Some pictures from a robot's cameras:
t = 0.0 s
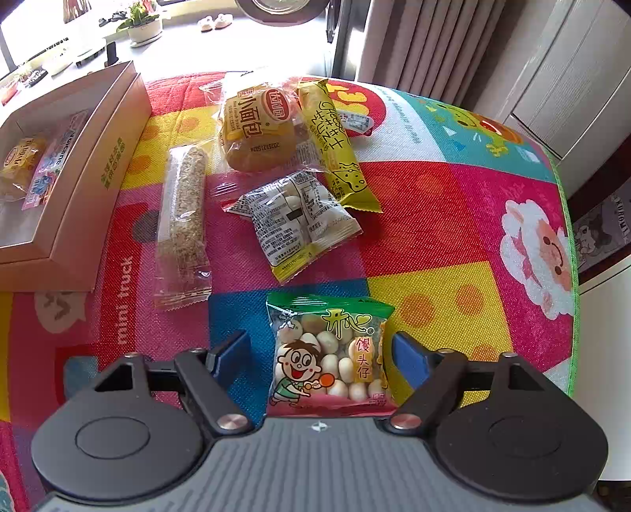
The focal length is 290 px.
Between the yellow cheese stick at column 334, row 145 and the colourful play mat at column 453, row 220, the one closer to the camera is the yellow cheese stick.
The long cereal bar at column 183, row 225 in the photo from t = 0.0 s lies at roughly 15.3 cm from the camera.
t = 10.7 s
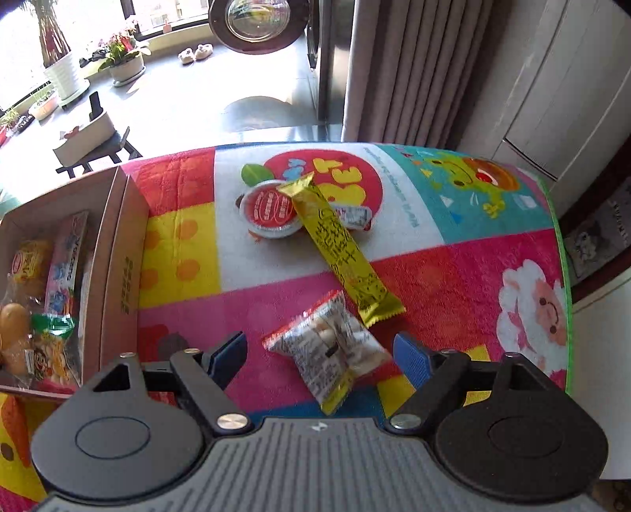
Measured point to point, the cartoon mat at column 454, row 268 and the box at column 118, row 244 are 27.4 cm apart.
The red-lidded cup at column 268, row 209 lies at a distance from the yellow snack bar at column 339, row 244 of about 7.0 cm.
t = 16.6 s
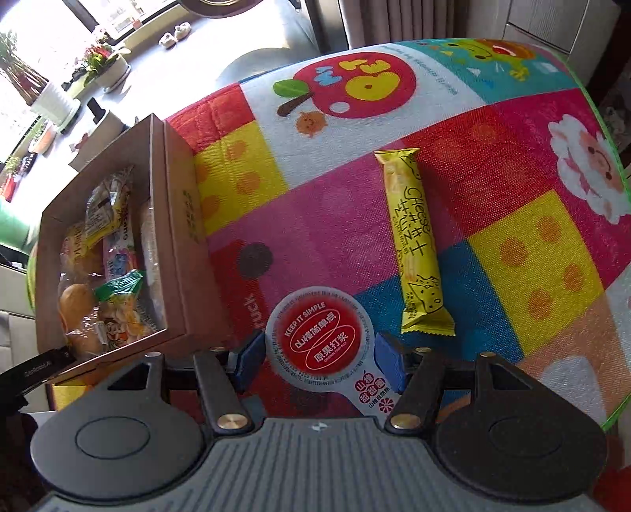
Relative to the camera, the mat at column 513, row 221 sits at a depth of 18.0 cm.
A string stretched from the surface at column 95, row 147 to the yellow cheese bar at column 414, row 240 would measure 94.5 cm.
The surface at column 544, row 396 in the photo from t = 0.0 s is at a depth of 5.5 cm.
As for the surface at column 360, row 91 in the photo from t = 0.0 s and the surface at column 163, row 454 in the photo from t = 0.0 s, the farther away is the surface at column 360, row 91 in the photo from t = 0.0 s.
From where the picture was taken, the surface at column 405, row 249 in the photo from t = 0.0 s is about 19.5 cm away.
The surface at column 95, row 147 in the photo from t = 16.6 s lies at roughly 63.4 cm from the camera.
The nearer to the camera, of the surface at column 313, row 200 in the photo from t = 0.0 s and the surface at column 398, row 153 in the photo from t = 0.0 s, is the surface at column 313, row 200 in the photo from t = 0.0 s.
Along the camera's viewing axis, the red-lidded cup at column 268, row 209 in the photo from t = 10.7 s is 24.1 cm out.
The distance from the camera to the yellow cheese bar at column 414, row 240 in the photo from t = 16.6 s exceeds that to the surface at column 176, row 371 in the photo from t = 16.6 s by 9.1 cm.
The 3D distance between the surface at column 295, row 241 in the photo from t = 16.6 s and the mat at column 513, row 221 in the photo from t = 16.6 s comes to 16.3 cm.
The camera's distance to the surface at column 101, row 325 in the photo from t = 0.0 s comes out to 14.8 cm.
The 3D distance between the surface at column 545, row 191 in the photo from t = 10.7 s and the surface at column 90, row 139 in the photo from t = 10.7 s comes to 109.9 cm.
